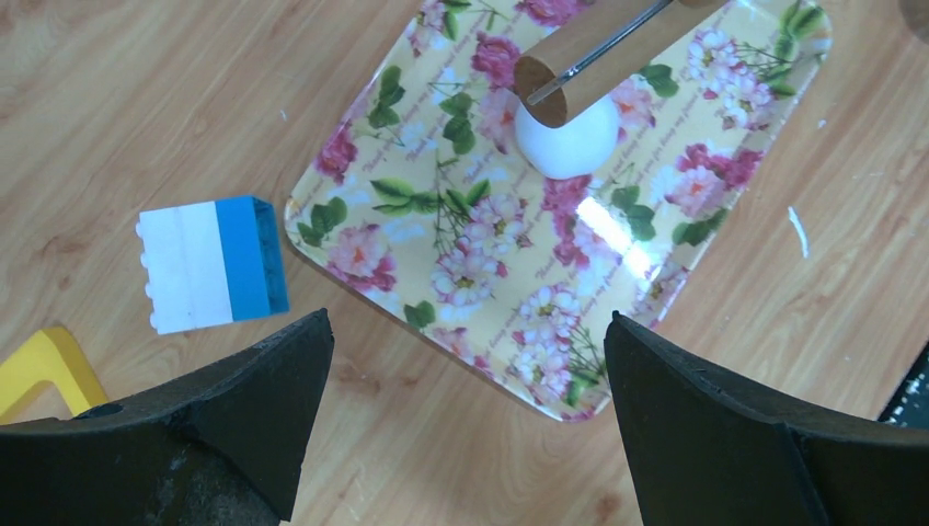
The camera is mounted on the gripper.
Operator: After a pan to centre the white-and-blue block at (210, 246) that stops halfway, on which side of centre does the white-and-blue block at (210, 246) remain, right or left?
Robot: Left
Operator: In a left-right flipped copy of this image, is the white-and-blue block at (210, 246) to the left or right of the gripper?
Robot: Right
